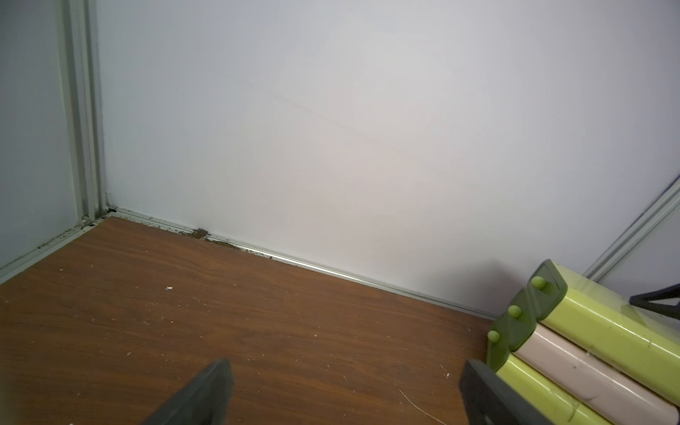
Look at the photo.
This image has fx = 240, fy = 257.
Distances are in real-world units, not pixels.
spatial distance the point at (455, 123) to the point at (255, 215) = 18 inches.
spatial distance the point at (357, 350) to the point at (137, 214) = 20 inches.
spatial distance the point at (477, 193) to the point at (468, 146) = 4 inches.
